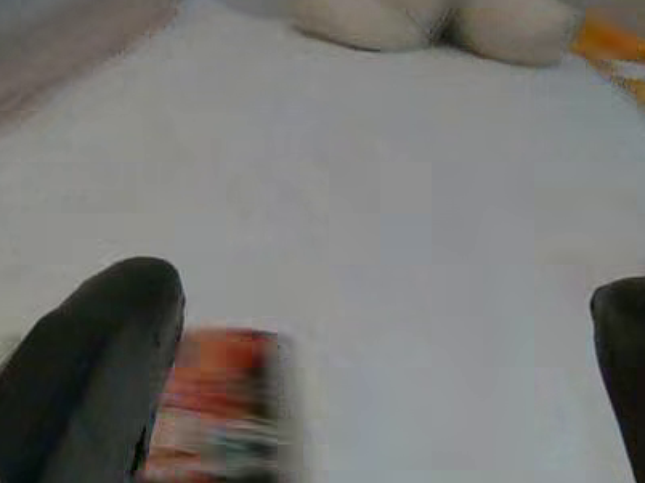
1. Pick the farther one: the point at x=567, y=235 or the point at x=328, y=47.
[A] the point at x=328, y=47
[B] the point at x=567, y=235
[A] the point at x=328, y=47
2. Is the point at x=215, y=474 less than 560mm out from the lens?
[A] No
[B] Yes
[B] Yes
3. Can you tell how much farther the camera is from the point at x=531, y=310 than from the point at x=312, y=442?
[A] 138mm
[B] 97mm
[A] 138mm
